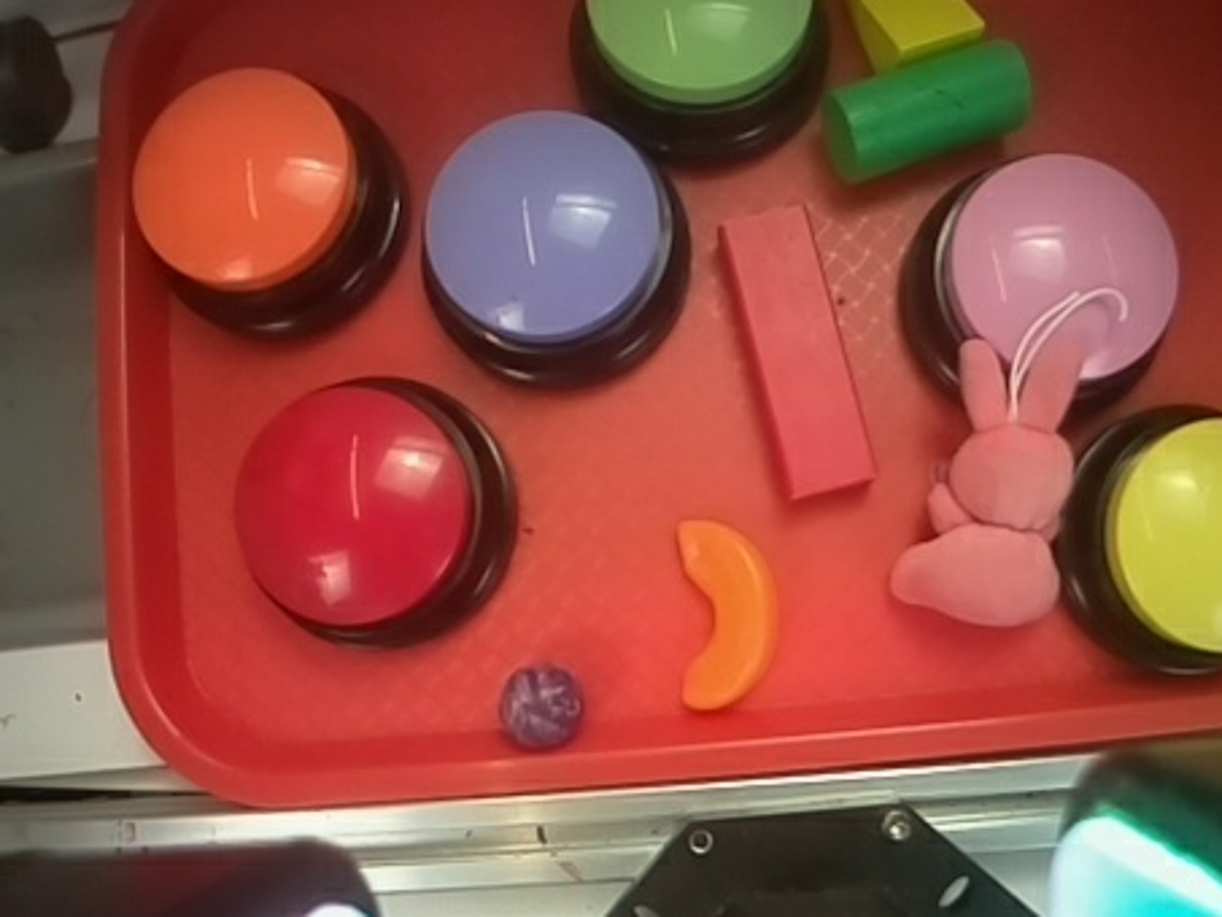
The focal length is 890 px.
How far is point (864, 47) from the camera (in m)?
0.299
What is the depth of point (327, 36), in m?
0.298
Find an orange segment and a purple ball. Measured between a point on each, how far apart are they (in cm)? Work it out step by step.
Orange segment: at (726, 610), depth ≈ 28.6 cm
Purple ball: at (543, 705), depth ≈ 27.2 cm
Gap in the image plane ≈ 6.3 cm
Depth gap = 28.6 - 27.2 = 1.4 cm
Total distance = √(gap in the image plane² + depth gap²) = √(6.3² + 1.4²) = 6.5 cm
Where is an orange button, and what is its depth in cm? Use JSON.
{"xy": [244, 179], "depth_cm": 26.4}
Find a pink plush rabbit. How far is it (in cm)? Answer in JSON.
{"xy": [994, 508], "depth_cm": 26.3}
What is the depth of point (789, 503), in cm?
29.5
